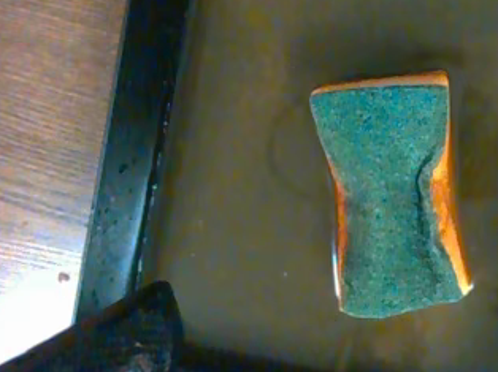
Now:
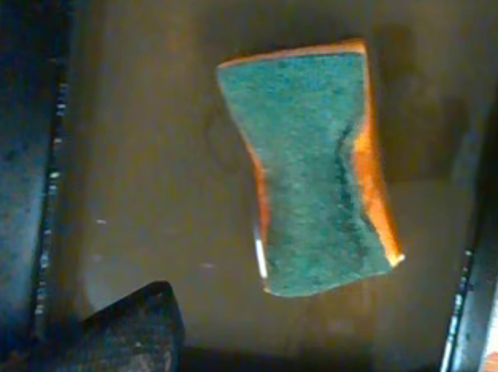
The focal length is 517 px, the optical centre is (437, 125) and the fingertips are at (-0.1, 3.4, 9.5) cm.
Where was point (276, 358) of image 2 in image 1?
out of view
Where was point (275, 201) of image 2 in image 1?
[355, 224]
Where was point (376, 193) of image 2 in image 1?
[450, 222]
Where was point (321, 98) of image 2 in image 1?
[405, 128]
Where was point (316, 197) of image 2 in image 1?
[394, 222]
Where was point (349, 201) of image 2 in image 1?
[425, 229]
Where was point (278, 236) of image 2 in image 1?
[356, 258]
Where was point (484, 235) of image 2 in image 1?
out of view
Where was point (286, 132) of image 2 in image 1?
[370, 158]
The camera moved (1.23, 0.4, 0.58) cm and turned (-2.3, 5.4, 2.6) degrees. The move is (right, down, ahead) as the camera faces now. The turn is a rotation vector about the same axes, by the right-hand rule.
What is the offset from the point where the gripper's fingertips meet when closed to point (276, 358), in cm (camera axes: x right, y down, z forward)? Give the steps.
Match in image 1: out of view, so can't triangulate
Estimated depth: about 23.8 cm
Right of the camera = (x - centre x) * depth / focal length = (276 - 437) * 23.8 / 517 = -7.4 cm
Down from the camera = (y - centre y) * depth / focal length = (358 - 125) * 23.8 / 517 = 10.7 cm
From the fingertips = (right, down, depth) - fingertips = (-7.4, 10.7, 23.8) - (-0.1, 3.4, 9.5) = (-7.3, 7.3, 14.3) cm
Would the fingertips close on that exact spot? no
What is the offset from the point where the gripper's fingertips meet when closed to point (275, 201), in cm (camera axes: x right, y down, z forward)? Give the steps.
Match in image 1: (355, 224)
Lens distortion: small
Without the rotation = (355, 224) rotated by (2.3, -5.4, -2.6) degrees = (309, 209)
Parallax in x = 309 - 275 = 34 px
Pixels from centre = 309 - 437 = -128 px
Depth = (focal length * move right - pixels from centre * move ahead) / parallax = (517 * 1.23 - (-128) * 0.58) / 34 = (635.91 - (-74.24)) / 34 = 710.15 / 34 = 20.9 cm
Right of the camera = (x - centre x) * depth / focal length = (275 - 437) * 20.9 / 517 = -6.5 cm
Down from the camera = (y - centre y) * depth / focal length = (201 - 125) * 20.9 / 517 = 3.1 cm
From the fingertips = (right, down, depth) - fingertips = (-6.5, 3.1, 20.9) - (-0.1, 3.4, 9.5) = (-6.4, -0.3, 11.4) cm
Would the fingertips close on that exact spot? no
